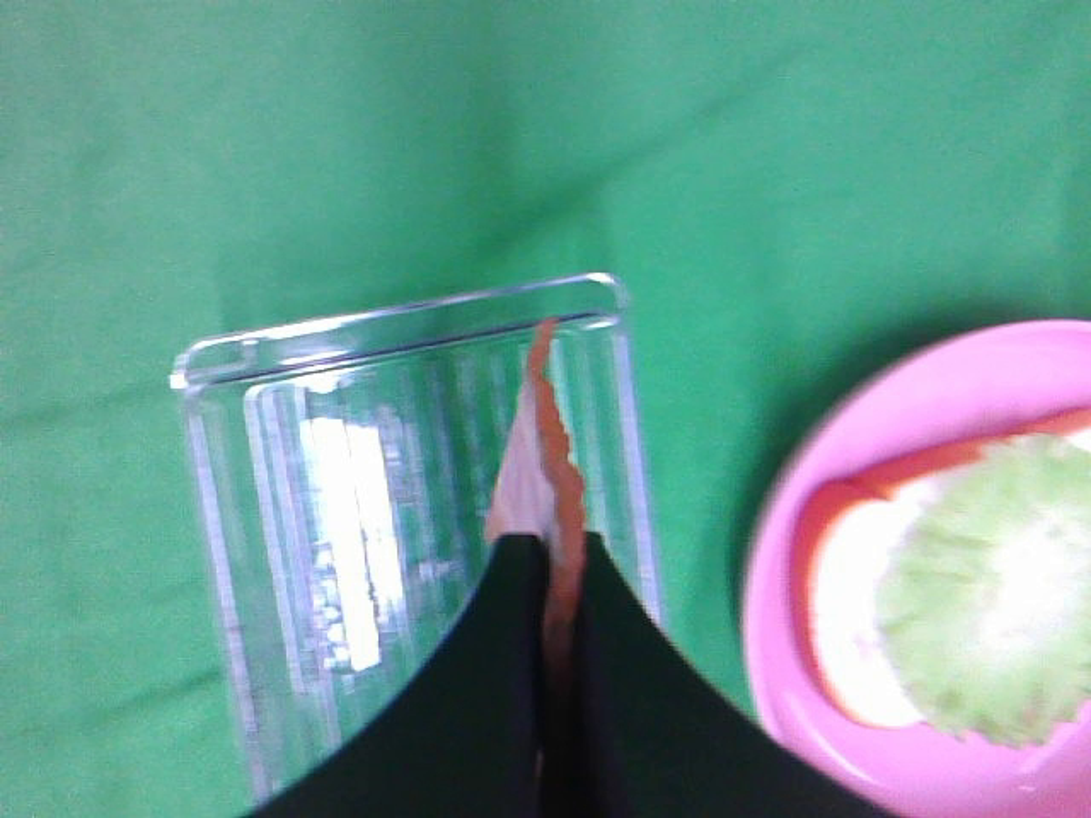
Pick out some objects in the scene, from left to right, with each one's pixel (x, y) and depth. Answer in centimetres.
1. clear plastic container: [346, 467]; 29.7 cm
2. white bread slice: [848, 532]; 30.4 cm
3. pink plate: [996, 379]; 31.7 cm

